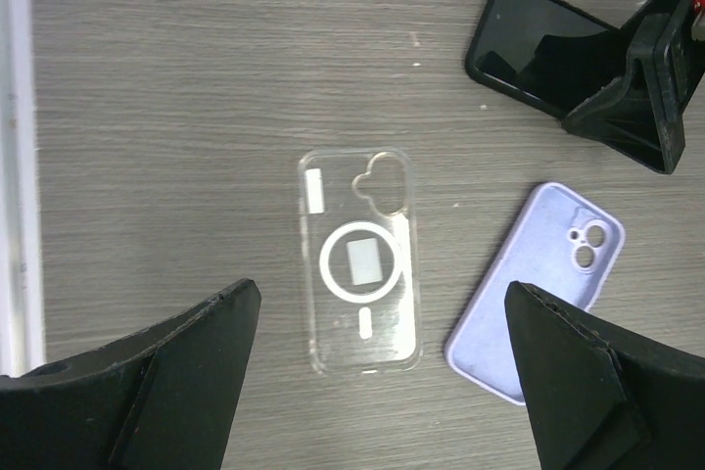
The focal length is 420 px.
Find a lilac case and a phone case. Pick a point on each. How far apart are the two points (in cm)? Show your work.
Lilac case: at (562, 225), depth ≈ 30.8 cm
Phone case: at (357, 235), depth ≈ 28.9 cm
Gap across the image ≈ 14.8 cm
Depth gap = 30.8 − 28.9 = 1.9 cm
Total distance = √(gap across the image² + depth gap²) = √(14.8² + 1.9²) = 14.9 cm
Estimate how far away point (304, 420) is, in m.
0.286
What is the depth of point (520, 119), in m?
0.306
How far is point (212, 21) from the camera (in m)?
0.276
